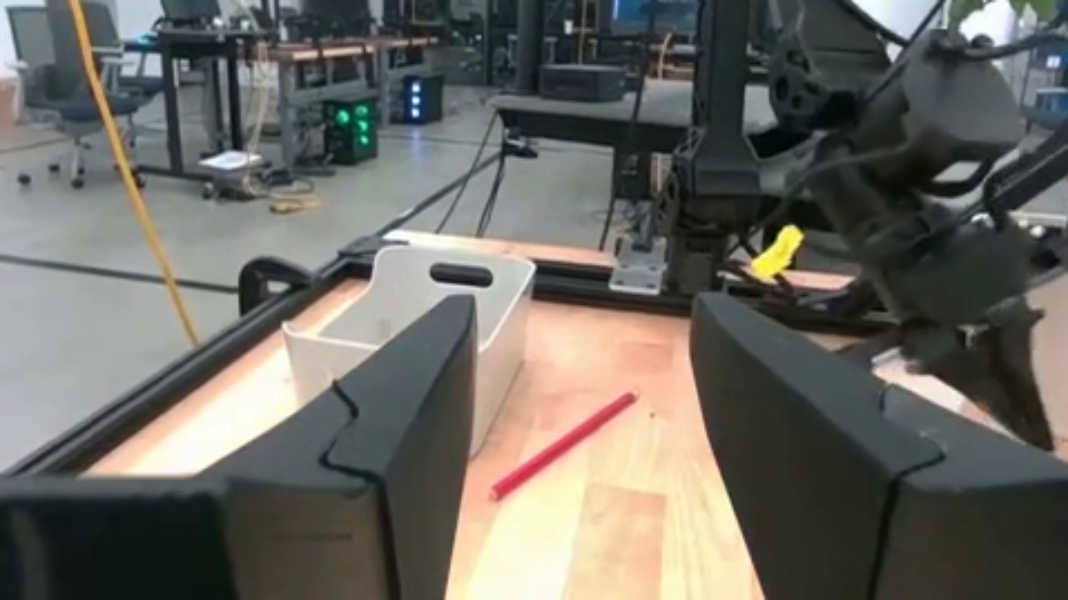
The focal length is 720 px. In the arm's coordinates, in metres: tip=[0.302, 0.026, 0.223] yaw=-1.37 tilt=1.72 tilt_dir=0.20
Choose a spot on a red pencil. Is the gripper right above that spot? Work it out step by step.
Red pencil: at (547, 456)
Going straight down, the gripper lands: below the picture
Error right in the picture ≈ 0.012 m
Error up in the picture ≈ 0.328 m
Picture right, in the arm's axes = (cos(yaw), sin(yaw)) = (cos(-1.37), sin(-1.37)) = (0.199, -0.980)
Picture up, in the arm's axes = (-sin(yaw), cos(yaw)) = (0.980, 0.199)
Move = error right · picture right + error up · picture up = 0.012 · (0.199, -0.980) + 0.328 · (0.980, 0.199) = (0.324, 0.054) m
New position = tip + move = (0.302, 0.026) + (0.324, 0.054) = (0.626, 0.080) m
Distance to move = √(0.324² + 0.054²) = 0.328 m
Lined up (within 0.02 m)? 0.328 ≥ 0.02, so no
